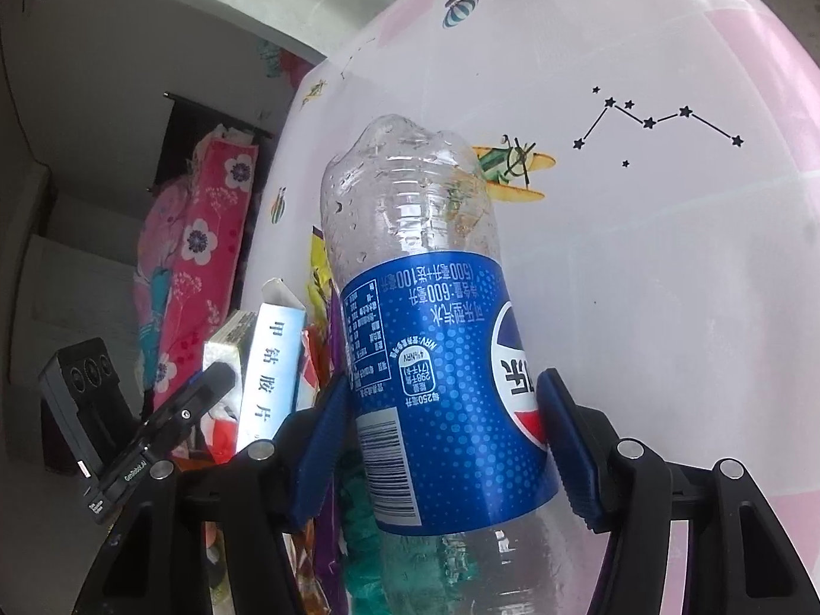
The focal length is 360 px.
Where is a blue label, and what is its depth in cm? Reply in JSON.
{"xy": [440, 374], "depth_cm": 9.8}
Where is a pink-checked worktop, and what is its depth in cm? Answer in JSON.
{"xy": [706, 285], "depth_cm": 10.3}
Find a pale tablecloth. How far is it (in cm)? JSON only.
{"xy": [706, 315], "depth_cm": 10.1}
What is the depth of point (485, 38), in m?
0.224
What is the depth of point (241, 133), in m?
1.800
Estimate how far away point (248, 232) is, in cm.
192.3
